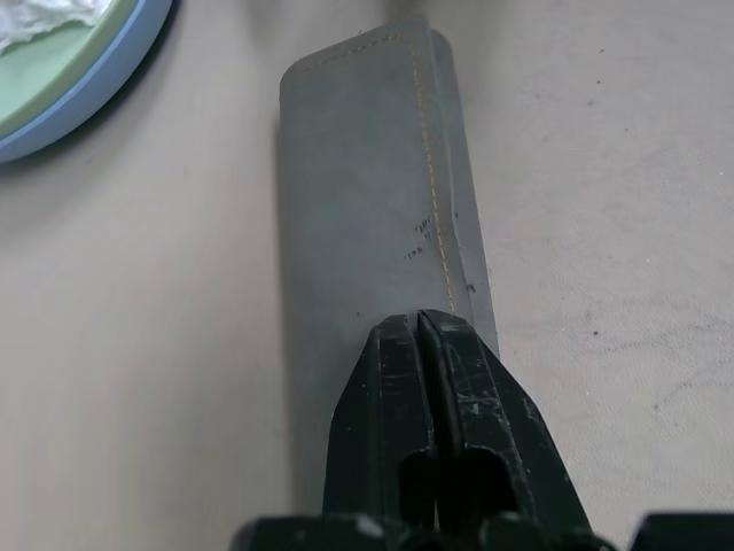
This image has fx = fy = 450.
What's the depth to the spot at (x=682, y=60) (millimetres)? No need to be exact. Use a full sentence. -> Looking through the camera, the spot at (x=682, y=60) is about 122 millimeters away.
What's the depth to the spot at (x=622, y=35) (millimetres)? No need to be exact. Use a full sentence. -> From the look of it, the spot at (x=622, y=35) is 129 millimeters from the camera.
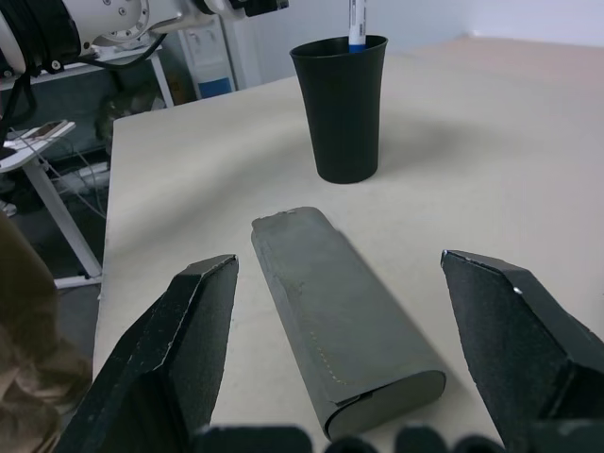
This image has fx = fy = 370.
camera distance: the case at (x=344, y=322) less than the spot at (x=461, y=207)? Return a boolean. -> True
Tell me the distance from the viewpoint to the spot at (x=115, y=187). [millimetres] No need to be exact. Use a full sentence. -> The distance between the lens and the spot at (x=115, y=187) is 388 millimeters.
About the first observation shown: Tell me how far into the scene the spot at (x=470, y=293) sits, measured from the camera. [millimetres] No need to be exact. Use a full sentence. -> From where the picture was taken, the spot at (x=470, y=293) is about 104 millimeters away.
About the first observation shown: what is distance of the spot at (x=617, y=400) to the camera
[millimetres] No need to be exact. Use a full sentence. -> The range from the camera to the spot at (x=617, y=400) is 107 millimeters.
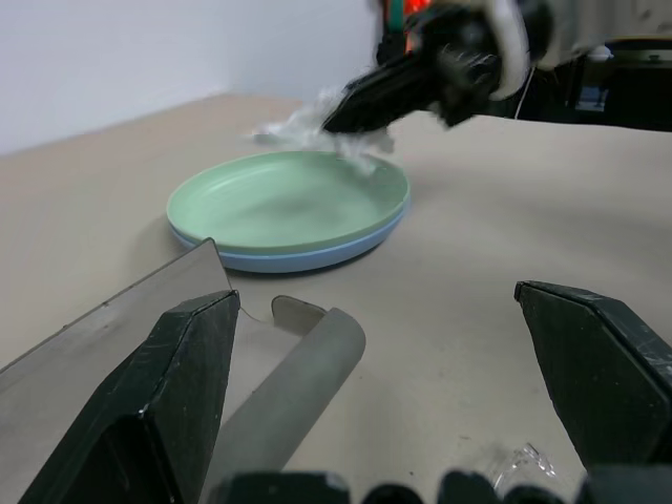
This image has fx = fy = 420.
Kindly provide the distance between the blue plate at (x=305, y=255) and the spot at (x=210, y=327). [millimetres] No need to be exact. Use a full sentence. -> The distance from the blue plate at (x=305, y=255) to the spot at (x=210, y=327) is 186 millimeters.
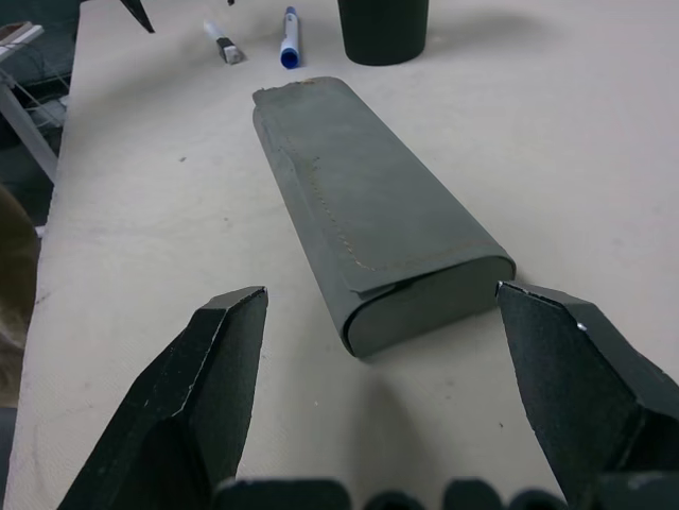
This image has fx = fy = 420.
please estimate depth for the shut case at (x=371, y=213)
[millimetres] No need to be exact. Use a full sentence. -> The camera is separated from the shut case at (x=371, y=213) by 131 millimeters.
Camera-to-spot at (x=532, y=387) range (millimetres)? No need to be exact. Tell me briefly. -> The camera depth at the spot at (x=532, y=387) is 86 millimeters.
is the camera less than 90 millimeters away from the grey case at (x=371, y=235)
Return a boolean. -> False
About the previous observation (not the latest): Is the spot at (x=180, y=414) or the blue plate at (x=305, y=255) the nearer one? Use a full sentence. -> In the comparison between the spot at (x=180, y=414) and the blue plate at (x=305, y=255), the closer to the camera is the spot at (x=180, y=414).
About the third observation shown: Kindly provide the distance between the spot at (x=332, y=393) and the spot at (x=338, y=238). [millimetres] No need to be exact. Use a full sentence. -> The estimated distance from the spot at (x=338, y=238) to the spot at (x=332, y=393) is 110 millimeters.
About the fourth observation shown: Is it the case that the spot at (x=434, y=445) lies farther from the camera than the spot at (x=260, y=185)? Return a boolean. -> False
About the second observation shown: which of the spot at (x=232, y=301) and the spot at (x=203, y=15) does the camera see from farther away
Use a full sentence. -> Comparing the spot at (x=203, y=15) and the spot at (x=232, y=301), the more distant object is the spot at (x=203, y=15).
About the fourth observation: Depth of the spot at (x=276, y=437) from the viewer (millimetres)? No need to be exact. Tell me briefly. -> The depth of the spot at (x=276, y=437) is 116 millimeters.
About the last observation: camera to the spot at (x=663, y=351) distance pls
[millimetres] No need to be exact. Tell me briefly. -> The spot at (x=663, y=351) sits 119 millimeters from the camera.
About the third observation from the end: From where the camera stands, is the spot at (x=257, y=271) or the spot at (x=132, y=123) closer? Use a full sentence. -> In the depth comparison of the spot at (x=257, y=271) and the spot at (x=132, y=123), the closer one is the spot at (x=257, y=271).
